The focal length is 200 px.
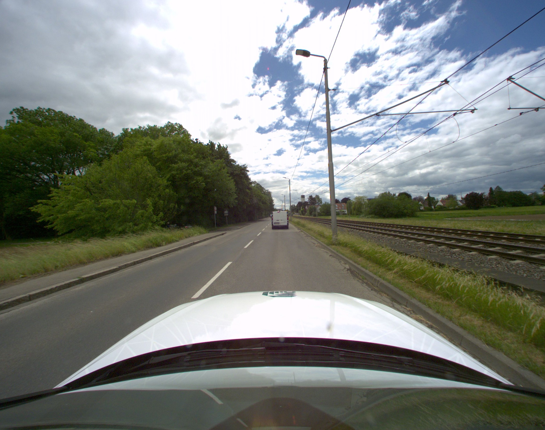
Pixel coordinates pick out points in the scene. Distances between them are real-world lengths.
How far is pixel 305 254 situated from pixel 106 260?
7872 mm

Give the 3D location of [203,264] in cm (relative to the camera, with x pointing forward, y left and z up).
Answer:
(681, 242, -166)

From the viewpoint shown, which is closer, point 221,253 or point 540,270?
point 540,270

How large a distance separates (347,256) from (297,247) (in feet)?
10.2

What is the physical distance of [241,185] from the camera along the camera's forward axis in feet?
121

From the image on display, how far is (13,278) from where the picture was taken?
553 cm

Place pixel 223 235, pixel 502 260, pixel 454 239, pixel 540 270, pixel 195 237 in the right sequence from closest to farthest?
1. pixel 540 270
2. pixel 502 260
3. pixel 454 239
4. pixel 195 237
5. pixel 223 235

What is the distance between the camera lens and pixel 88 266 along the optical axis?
724 centimetres

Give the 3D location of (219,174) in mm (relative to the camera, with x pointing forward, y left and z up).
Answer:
(26402, 7346, 5015)

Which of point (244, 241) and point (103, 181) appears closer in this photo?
point (244, 241)

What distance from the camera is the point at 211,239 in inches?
604

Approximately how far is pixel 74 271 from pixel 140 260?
1.79 m

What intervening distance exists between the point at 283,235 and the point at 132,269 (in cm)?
980

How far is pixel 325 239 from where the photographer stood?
1132 cm

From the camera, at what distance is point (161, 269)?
21.6 feet

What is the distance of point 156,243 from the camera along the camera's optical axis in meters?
11.7

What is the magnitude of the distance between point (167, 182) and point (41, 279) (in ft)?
55.2

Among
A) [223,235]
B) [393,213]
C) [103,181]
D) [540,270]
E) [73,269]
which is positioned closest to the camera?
[540,270]

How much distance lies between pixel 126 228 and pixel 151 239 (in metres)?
5.25

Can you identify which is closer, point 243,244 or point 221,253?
point 221,253

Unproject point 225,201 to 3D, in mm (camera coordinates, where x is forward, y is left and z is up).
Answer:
(33128, 8186, 2006)

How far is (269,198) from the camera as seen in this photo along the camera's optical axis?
65.4m

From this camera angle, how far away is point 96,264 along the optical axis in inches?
289
